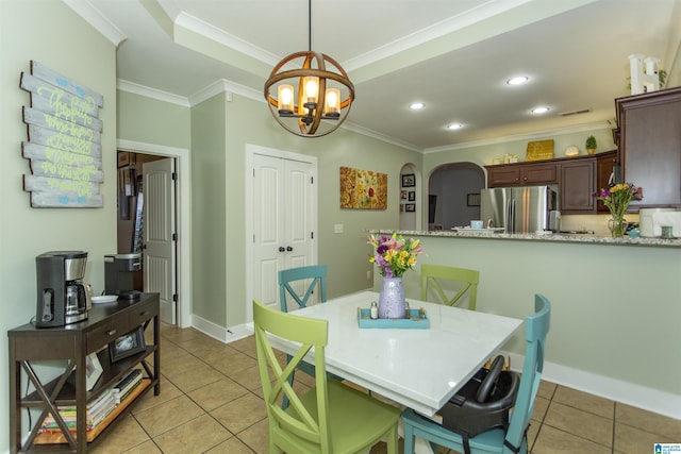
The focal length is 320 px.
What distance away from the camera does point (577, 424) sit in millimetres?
2016

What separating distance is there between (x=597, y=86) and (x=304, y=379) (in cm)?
414

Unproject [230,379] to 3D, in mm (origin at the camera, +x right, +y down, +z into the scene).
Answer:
(-894, 1235, 2631)

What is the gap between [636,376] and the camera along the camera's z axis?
7.36 feet

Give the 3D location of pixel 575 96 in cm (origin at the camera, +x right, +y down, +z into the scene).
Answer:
(269, -150, 372)

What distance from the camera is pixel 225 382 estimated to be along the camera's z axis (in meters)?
2.58

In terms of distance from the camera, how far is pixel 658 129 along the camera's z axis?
7.33 ft

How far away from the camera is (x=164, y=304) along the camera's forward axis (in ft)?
13.0

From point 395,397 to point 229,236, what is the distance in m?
2.65

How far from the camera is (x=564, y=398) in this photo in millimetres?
2318

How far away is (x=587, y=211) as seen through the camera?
4672 mm

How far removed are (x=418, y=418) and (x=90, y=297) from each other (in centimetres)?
192

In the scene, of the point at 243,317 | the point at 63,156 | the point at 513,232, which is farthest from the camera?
the point at 513,232

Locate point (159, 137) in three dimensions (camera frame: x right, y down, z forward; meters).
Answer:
(-1.97, -0.97, 3.53)

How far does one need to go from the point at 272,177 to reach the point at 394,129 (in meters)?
2.27

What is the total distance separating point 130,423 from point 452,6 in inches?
144

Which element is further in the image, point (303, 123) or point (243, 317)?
point (243, 317)

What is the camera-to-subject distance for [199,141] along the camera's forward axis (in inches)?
145

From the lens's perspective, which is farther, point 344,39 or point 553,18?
point 344,39

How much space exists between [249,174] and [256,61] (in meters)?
1.12

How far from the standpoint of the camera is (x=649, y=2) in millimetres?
2061

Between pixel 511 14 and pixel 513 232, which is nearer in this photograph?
pixel 511 14

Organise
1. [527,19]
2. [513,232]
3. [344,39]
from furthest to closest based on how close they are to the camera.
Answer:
[513,232], [344,39], [527,19]
